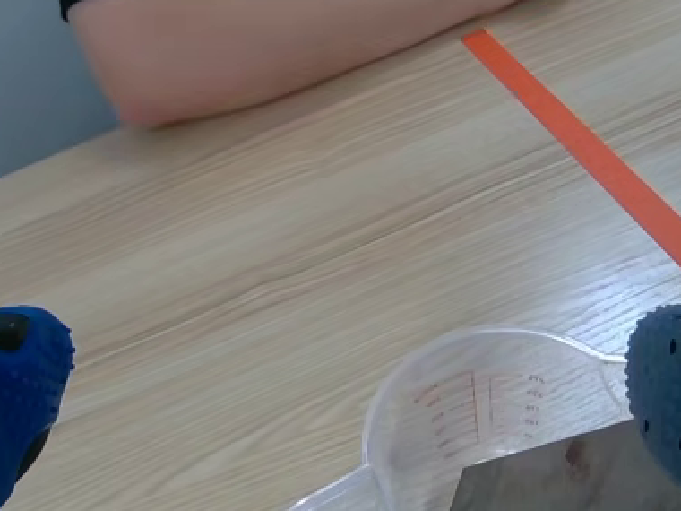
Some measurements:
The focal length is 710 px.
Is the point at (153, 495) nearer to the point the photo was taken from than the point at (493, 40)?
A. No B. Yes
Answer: B
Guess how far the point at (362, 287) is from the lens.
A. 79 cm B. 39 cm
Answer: B
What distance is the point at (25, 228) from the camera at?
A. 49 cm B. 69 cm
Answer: A
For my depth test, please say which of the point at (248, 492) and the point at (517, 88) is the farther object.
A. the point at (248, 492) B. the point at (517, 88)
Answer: B
